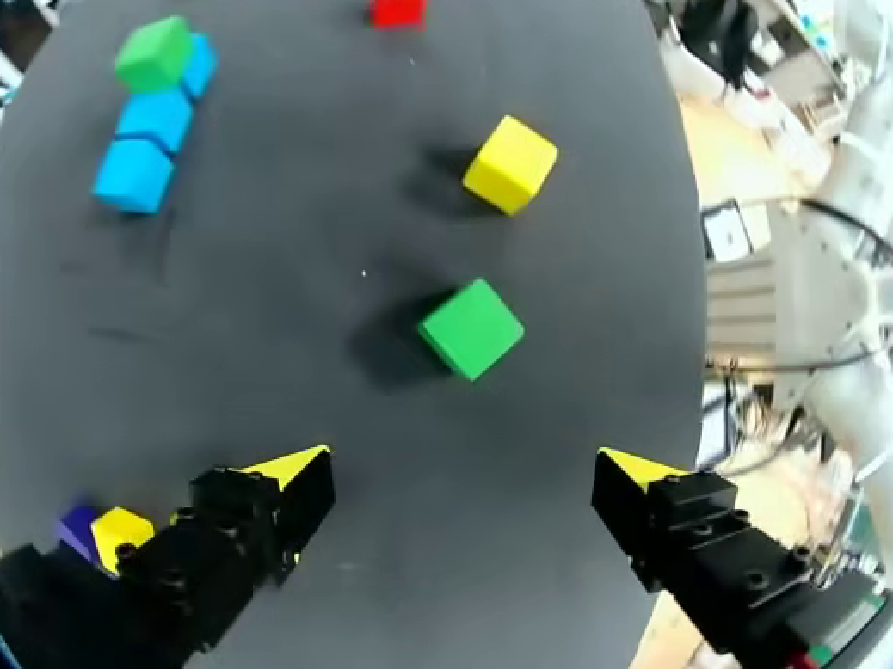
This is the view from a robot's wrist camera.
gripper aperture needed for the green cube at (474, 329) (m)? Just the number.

0.032

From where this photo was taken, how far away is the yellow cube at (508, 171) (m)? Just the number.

0.146

